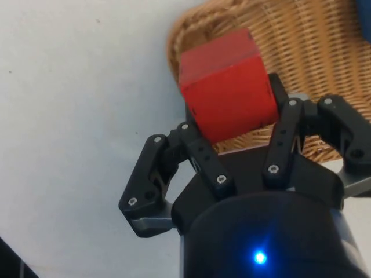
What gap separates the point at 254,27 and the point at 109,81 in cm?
15.8

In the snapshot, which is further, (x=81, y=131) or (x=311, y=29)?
(x=81, y=131)

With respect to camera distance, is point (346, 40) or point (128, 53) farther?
point (128, 53)

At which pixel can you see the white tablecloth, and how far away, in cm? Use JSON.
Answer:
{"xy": [70, 116], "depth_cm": 40.5}

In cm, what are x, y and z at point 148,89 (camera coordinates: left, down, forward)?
(4.1, -6.0, 38.0)

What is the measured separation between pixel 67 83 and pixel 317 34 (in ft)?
0.84

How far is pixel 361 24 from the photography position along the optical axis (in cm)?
31.8

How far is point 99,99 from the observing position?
0.39m

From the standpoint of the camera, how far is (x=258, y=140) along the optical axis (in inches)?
15.16

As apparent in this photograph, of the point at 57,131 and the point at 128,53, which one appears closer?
the point at 128,53

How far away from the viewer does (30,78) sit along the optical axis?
377 mm

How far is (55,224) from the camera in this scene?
0.52m

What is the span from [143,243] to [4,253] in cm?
22.3

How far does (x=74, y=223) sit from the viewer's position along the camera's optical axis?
0.52 metres

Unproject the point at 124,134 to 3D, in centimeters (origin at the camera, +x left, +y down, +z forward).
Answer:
(7.3, -1.3, 41.7)

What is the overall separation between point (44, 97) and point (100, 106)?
6.1 cm

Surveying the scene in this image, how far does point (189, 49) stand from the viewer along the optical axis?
303mm

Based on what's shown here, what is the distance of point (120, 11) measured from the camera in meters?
0.33
